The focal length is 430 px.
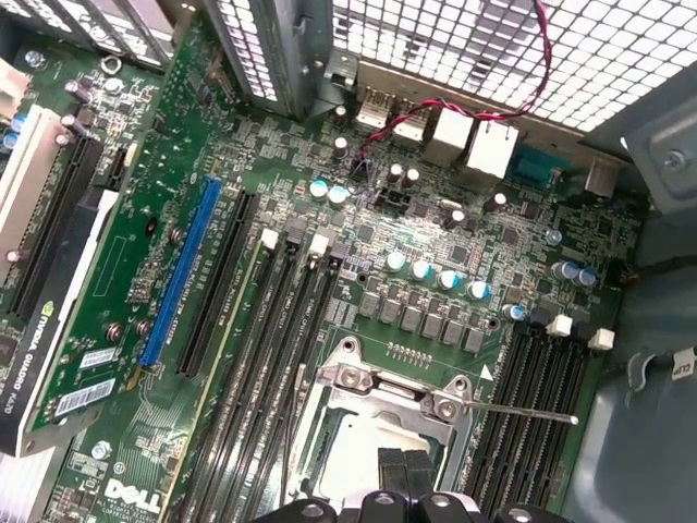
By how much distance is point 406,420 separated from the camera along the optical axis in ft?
0.64

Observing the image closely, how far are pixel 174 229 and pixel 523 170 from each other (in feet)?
0.52

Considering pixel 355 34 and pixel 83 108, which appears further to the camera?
pixel 83 108

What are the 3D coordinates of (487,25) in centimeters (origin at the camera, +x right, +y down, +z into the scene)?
(4.5, -7.8, 13.7)

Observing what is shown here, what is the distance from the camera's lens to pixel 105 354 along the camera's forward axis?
6.20 inches

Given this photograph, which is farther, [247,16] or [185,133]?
[185,133]

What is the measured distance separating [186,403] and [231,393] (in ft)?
0.07

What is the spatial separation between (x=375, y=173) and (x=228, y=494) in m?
0.16

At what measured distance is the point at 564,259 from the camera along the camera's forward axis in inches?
8.27

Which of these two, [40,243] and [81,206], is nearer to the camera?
[81,206]

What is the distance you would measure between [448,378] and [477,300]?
0.131ft

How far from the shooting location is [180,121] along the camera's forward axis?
0.504 ft

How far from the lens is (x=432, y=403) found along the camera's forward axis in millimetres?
199

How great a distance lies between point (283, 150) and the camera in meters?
0.21

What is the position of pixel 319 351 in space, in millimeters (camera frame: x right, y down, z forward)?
(-13, 39, 204)

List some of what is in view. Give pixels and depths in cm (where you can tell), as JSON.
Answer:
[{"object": "cpu", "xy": [343, 473], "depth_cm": 19.2}, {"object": "thin locking lever", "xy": [523, 412]}]

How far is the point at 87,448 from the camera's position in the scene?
197 millimetres

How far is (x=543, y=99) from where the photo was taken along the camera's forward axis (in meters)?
0.17
